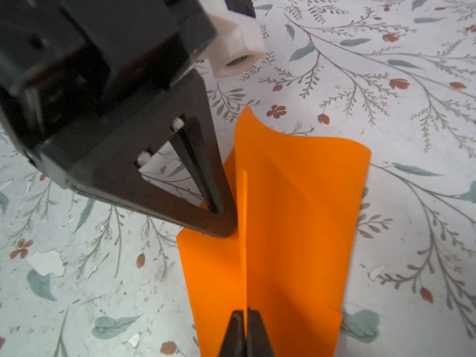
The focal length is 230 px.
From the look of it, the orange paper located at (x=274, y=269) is 12.2 centimetres from the camera.
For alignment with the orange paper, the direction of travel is right.
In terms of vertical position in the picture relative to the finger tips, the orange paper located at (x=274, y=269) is further up.
